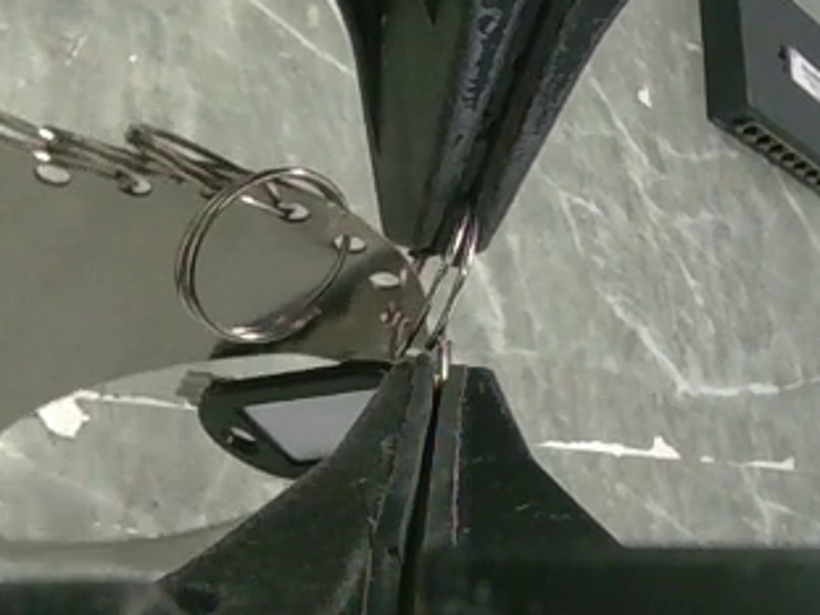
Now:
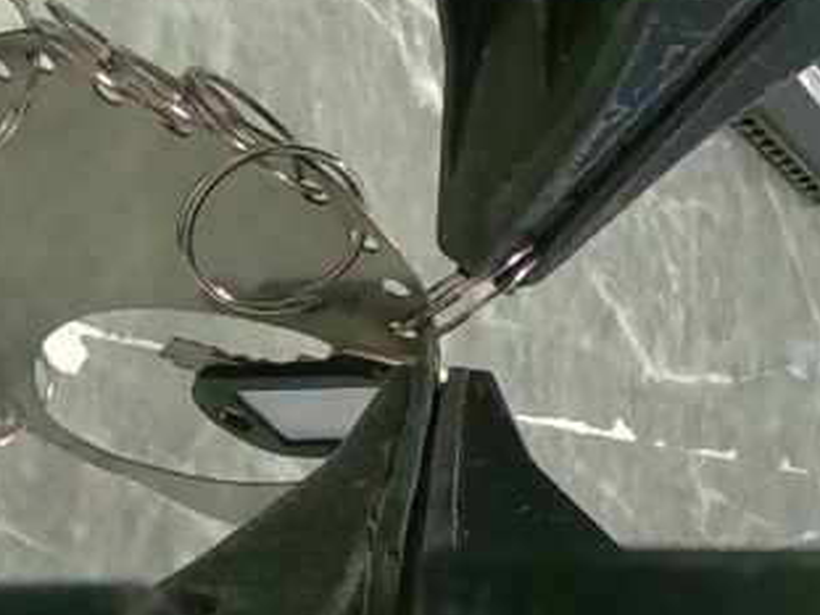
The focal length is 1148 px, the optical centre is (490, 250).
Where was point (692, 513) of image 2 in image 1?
[753, 526]
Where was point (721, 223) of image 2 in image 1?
[739, 233]
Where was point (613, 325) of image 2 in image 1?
[636, 345]
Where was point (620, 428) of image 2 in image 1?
[661, 447]
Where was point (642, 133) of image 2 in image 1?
moved
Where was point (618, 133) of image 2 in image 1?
moved
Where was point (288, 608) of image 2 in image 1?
on the gripper
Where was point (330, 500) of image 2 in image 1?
on the gripper
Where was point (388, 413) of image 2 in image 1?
on the gripper
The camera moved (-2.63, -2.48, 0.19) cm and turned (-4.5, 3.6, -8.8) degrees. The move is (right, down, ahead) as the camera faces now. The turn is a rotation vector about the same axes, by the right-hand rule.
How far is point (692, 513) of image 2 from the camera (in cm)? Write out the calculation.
Match in image 1: (753, 526)
Lens distortion: small
Without the rotation = (753, 526) rotated by (4.5, -3.6, 8.8) degrees = (638, 460)
Disparity in x = 638 - 692 = -54 px
Pixels from centre = 638 - 490 = 148 px
Depth = (focal length * move right - pixels from centre * move ahead) / disparity = (1148 * (-2.63) - 148 * 0.19) / (-54) = (-3019.24 - 28.12) / (-54) = -3047.36 / (-54) = 56.4 cm
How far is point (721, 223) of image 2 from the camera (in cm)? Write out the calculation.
Match in image 1: (739, 233)
Lens distortion: small
Without the rotation = (739, 233) rotated by (4.5, -3.6, 8.8) degrees = (672, 176)
Disparity in x = 672 - 721 = -49 px
Pixels from centre = 672 - 490 = 182 px
Depth = (focal length * move right - pixels from centre * move ahead) / disparity = (1148 * (-2.63) - 182 * 0.19) / (-49) = (-3019.24 - 34.58) / (-49) = -3053.82 / (-49) = 62.3 cm
